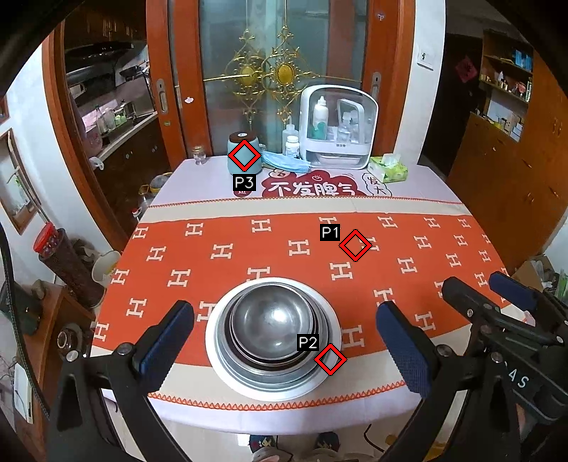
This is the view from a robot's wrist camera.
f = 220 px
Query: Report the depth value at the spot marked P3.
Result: 645 millimeters
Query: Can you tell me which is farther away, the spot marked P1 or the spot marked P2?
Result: The spot marked P1
